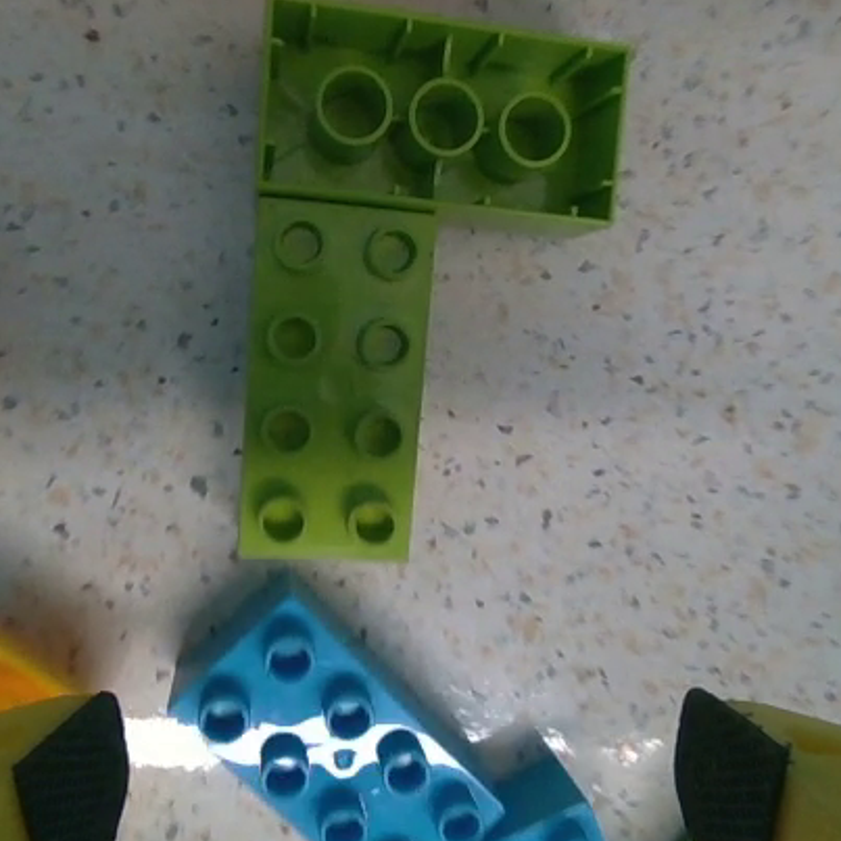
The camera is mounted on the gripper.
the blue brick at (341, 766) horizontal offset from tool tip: Left by 0.012 m.
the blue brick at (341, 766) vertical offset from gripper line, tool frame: Down by 0.052 m.
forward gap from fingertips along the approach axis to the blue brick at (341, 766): 0.041 m.
